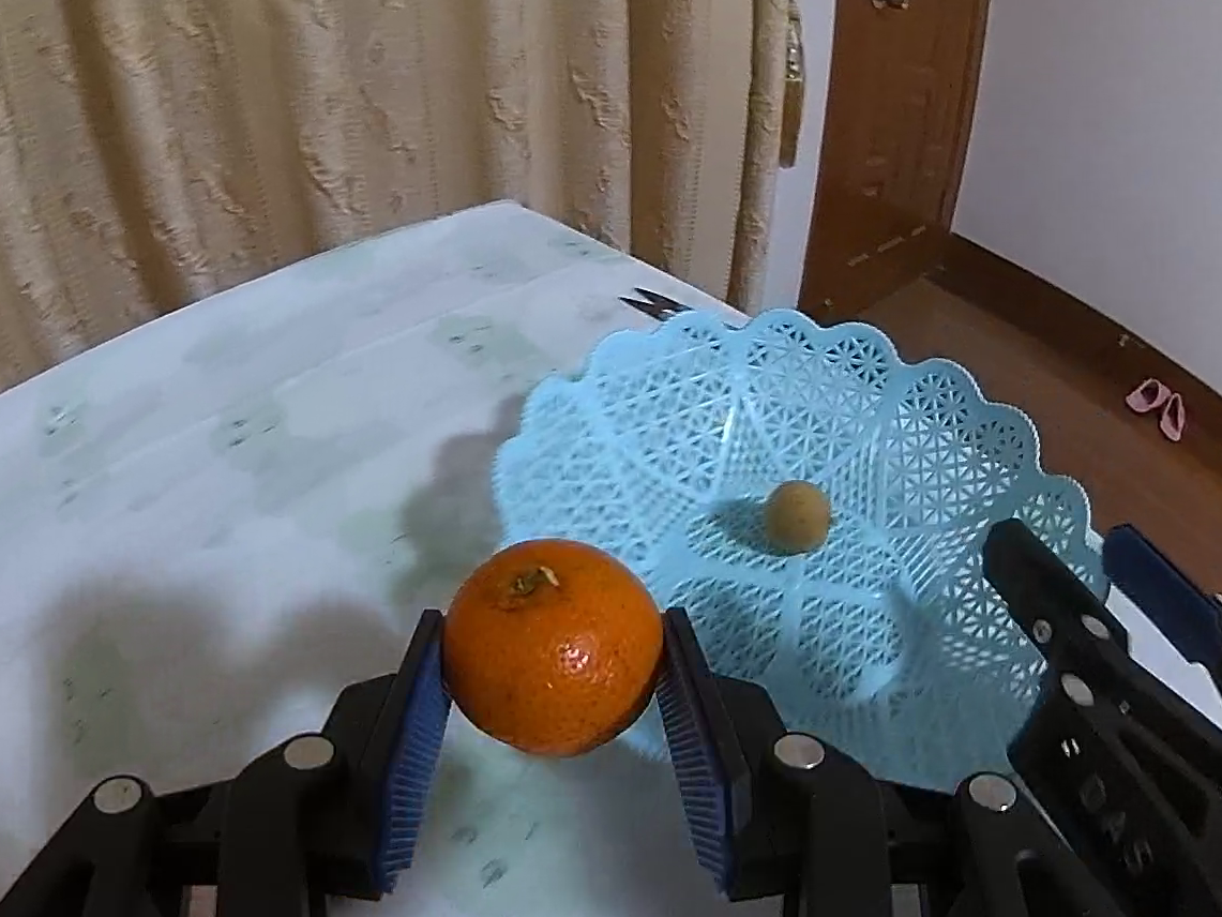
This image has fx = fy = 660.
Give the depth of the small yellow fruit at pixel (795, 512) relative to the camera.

23.5 cm.

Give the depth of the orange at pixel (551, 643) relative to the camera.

9.8 cm.

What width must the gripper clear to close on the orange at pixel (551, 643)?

3.5 cm.

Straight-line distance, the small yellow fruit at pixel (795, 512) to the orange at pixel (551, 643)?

16.5 cm.

